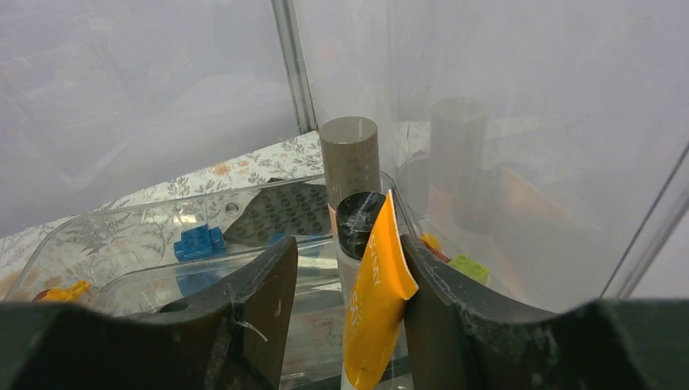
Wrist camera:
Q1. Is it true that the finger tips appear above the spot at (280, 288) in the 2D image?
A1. yes

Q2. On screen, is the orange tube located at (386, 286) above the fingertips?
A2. no

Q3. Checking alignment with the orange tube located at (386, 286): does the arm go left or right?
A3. right

